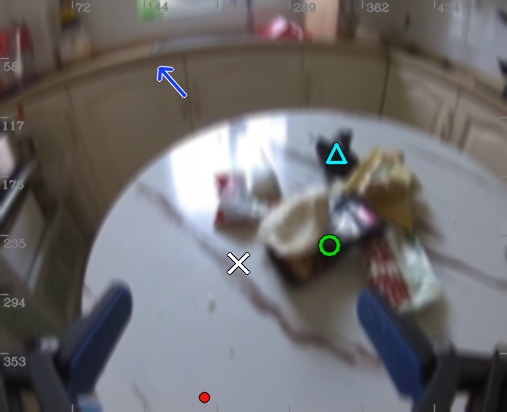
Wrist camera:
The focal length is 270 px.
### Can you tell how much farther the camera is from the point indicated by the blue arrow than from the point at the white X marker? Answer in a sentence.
Measured from the camera, the point indicated by the blue arrow sits behind the point at the white X marker by 21.2 inches.

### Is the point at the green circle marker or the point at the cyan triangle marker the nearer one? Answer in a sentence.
Between the point at the green circle marker and the point at the cyan triangle marker, the one more in the foreground is the point at the green circle marker.

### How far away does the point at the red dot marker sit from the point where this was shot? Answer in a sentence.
The photo places the point at the red dot marker at a depth of 5.7 inches.

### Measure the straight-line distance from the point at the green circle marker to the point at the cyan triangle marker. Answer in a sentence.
The Euclidean distance from the point at the green circle marker to the point at the cyan triangle marker measures 5.3 inches.

